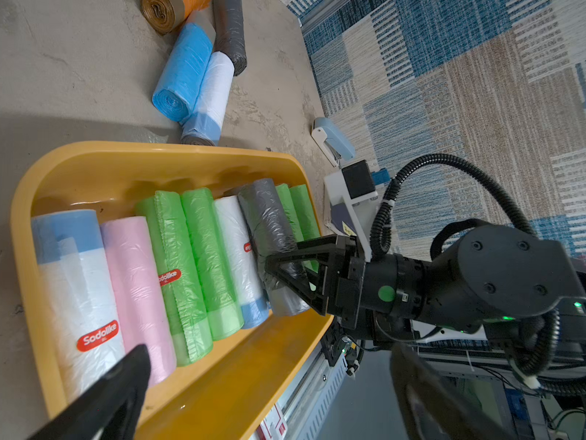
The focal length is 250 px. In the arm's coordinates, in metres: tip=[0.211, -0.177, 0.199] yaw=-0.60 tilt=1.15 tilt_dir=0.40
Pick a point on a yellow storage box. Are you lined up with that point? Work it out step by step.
Yellow storage box: at (160, 160)
Where the gripper would land, going straight down: (120, 340)
Error right in the image ≈ -0.005 m, ignoring height (the point only appears right of the landing spot because of the viewpoint)
Error up in the image ≈ 0.135 m
Image right, in the arm's axes = (cos(yaw), sin(yaw)) = (cos(-0.60), sin(-0.60)) = (0.825, -0.565)
Image up, in the arm's axes = (-sin(yaw), cos(yaw)) = (0.565, 0.825)
Move = error right * image right + error up * image up = -0.005 * (0.825, -0.565) + 0.135 * (0.565, 0.825) = (0.072, 0.114) m
Target = tip + move = (0.211, -0.177) + (0.072, 0.114) = (0.283, -0.063) m
Length of the move = sqrt(0.072^2 + 0.114^2) = 0.135 m
Lined up (within 0.02 m)? 0.135 >= 0.02, so no
